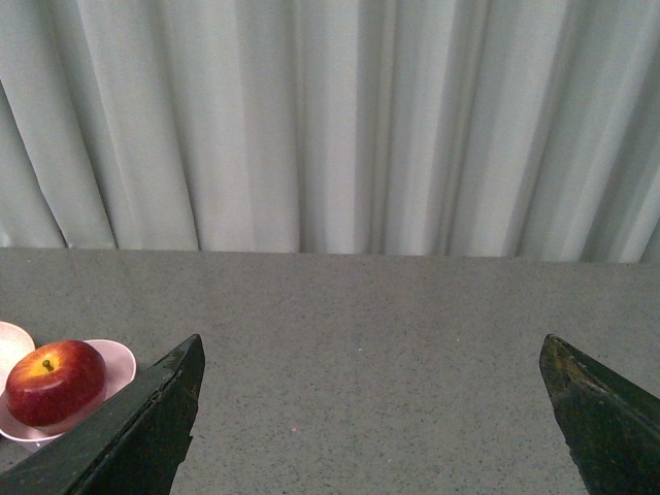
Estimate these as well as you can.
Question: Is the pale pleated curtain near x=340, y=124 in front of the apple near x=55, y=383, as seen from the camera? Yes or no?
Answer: no

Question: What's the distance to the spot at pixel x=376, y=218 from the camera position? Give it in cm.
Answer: 70.9 cm

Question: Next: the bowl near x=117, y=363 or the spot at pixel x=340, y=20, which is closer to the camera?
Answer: the bowl near x=117, y=363

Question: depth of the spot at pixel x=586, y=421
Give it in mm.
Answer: 83 mm

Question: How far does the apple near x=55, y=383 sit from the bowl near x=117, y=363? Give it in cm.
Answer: 7.9 cm

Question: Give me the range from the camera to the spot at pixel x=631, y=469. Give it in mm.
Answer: 73 mm

